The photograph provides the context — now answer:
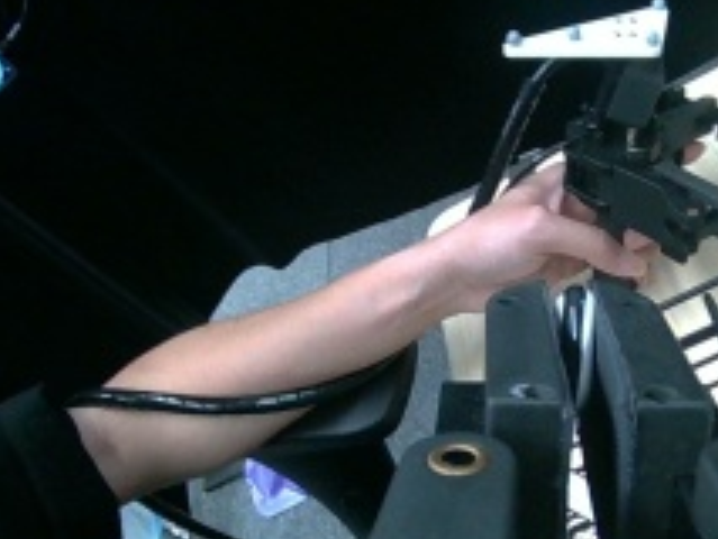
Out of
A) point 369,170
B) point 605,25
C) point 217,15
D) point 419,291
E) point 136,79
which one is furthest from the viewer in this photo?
point 369,170

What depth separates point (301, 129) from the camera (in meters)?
1.299

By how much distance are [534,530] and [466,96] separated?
1182mm

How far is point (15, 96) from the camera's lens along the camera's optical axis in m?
1.260

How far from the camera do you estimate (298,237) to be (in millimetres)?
1506

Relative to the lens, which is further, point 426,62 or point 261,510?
point 261,510

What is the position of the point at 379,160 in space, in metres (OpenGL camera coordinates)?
(0.042, 0.195, -1.331)

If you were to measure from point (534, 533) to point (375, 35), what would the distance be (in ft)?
3.729

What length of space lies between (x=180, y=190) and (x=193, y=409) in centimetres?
104.4

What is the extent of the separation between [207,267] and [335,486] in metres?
1.000

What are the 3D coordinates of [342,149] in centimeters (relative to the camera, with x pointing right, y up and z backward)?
(-2.3, 21.0, -132.3)

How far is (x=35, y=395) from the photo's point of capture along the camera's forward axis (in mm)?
463

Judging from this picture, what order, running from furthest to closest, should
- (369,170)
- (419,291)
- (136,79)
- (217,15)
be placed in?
(369,170) → (136,79) → (217,15) → (419,291)

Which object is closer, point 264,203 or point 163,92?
point 163,92

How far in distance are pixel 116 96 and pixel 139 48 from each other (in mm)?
112

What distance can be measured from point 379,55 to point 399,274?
82.9 cm

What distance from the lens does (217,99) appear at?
1270 millimetres

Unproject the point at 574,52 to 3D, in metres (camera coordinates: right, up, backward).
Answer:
(0.100, 0.101, -0.331)

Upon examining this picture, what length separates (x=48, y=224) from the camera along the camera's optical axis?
4.200 feet

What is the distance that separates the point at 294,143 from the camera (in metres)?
1.326

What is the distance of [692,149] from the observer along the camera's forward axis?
399 mm

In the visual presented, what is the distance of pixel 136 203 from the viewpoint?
1.405 meters

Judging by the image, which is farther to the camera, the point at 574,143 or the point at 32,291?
the point at 32,291
